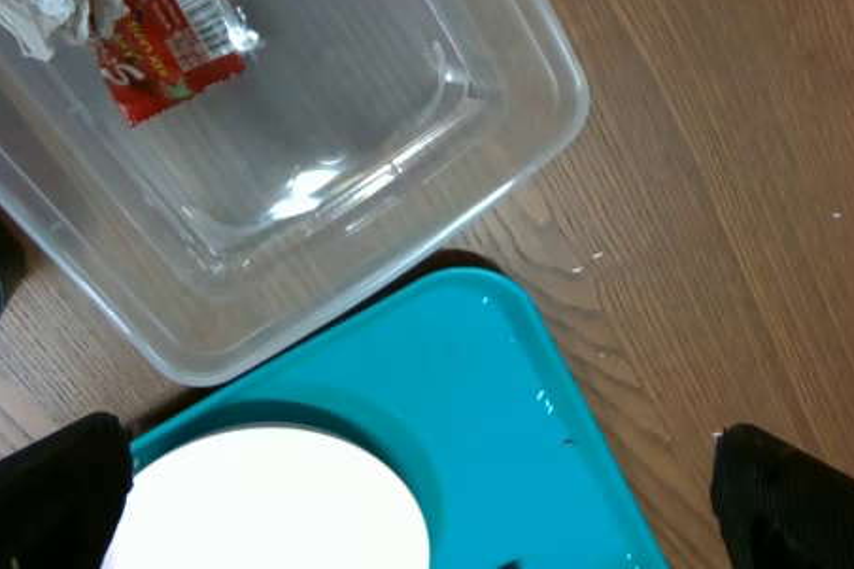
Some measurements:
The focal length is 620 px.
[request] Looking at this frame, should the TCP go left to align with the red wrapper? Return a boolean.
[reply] True
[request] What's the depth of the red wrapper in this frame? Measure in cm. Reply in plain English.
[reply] Depth: 26.1 centimetres.
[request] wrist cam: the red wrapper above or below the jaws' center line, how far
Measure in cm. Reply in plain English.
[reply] Offset is 2.8 centimetres up.
